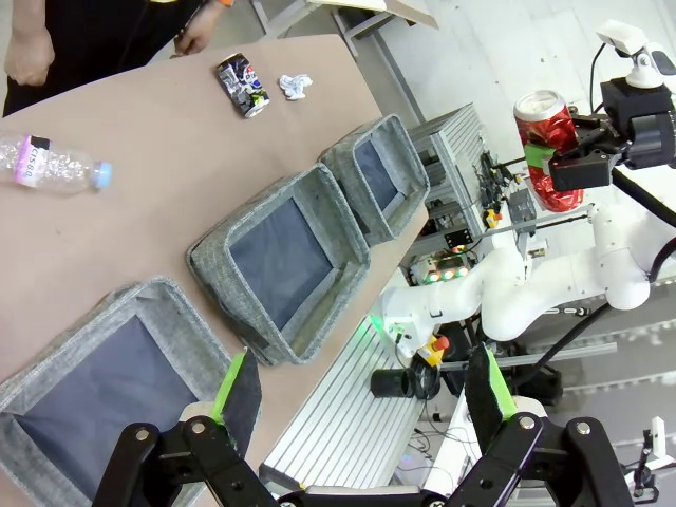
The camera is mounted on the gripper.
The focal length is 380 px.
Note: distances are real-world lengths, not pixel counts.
the spot at 254,337 → the spot at 599,263 length: 2.2 feet
the spot at 537,329 camera distance: 11.6 feet
Euclidean distance the spot at 435,107 to the spot at 537,329: 8.1 feet
nearer of the spot at 435,107 and the spot at 489,238: the spot at 489,238
the spot at 254,337 z distance from camera: 1.7 feet
viewer distance to the spot at 599,263: 2.2 feet
